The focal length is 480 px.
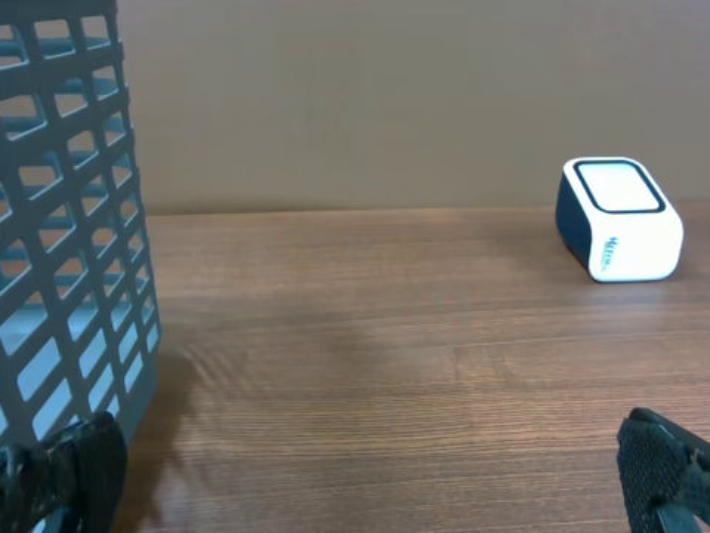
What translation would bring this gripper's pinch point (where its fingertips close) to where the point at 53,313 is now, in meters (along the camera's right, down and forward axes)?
(-0.131, -0.014, 0.114)

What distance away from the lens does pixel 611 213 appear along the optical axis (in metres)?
0.442

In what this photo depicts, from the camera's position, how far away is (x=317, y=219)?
1.981ft

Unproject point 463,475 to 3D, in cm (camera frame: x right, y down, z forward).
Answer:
(6.4, 12.4, 28.0)

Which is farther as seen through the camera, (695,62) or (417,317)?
(695,62)

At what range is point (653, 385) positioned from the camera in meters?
0.334

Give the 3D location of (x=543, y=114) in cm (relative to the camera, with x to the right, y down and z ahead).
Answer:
(22.9, -18.4, 57.1)

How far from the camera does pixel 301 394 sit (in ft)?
1.131

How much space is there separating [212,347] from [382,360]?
0.456ft

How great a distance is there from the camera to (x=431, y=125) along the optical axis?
58.0cm

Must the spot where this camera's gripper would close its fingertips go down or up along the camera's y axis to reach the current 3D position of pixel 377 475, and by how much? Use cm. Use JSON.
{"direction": "down", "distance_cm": 9.0}

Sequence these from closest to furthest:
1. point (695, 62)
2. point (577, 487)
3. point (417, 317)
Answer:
point (577, 487), point (417, 317), point (695, 62)

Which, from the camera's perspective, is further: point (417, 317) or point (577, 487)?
point (417, 317)

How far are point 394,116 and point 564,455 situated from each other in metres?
0.421

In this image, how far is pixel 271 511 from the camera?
0.267m

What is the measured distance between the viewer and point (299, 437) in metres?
0.310

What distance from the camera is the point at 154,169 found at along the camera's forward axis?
0.616m

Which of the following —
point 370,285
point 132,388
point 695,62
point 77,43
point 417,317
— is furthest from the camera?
point 695,62

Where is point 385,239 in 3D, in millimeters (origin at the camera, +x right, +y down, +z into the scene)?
(35, -32, 553)

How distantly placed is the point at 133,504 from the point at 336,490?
0.375 feet

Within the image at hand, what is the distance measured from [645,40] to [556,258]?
275mm

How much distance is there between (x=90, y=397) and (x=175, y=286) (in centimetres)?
23.8

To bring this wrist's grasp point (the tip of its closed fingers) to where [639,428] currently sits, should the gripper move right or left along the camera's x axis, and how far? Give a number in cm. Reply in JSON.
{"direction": "right", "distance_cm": 4.8}

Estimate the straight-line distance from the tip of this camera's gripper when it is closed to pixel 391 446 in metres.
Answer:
0.221

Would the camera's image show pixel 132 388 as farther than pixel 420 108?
No

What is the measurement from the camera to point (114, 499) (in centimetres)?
9.3

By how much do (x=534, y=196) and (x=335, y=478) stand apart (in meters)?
0.475
